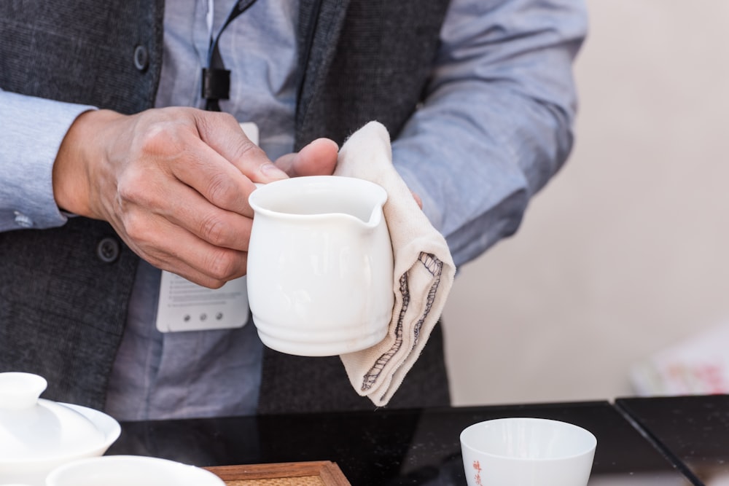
<question>Judging by the image, how wide do you think the white ceramic pitcher at pixel column 319, row 264 is? Measure in meters. Number only.</question>
<answer>0.086</answer>
<question>open gripper how much for the white name badge at pixel column 200, row 298? Measure in meters. Number only.</question>
<answer>0.062</answer>
<question>wondering how long the white name badge at pixel column 200, row 298 is
Measure in meters. Number only.</question>
<answer>0.145</answer>
